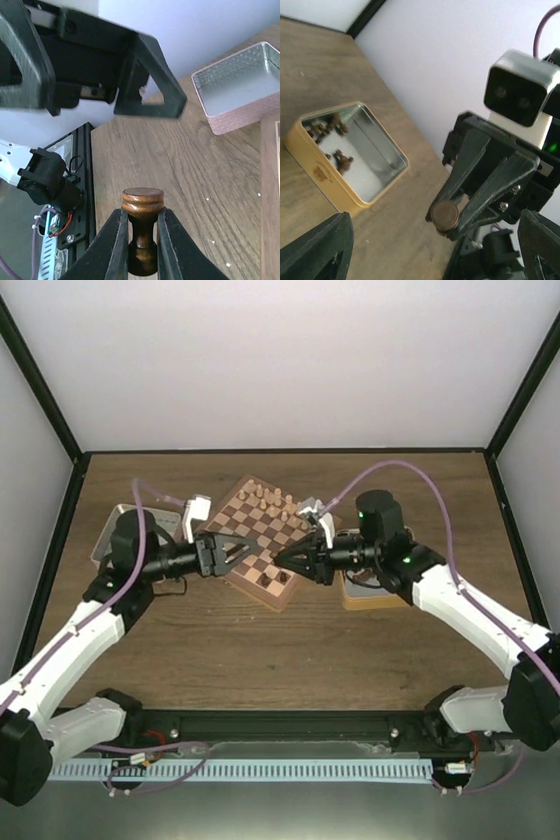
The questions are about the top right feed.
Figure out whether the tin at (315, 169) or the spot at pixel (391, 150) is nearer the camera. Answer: the tin at (315, 169)
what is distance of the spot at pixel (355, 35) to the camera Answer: ~833 mm
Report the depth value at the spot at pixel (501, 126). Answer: ~204 mm
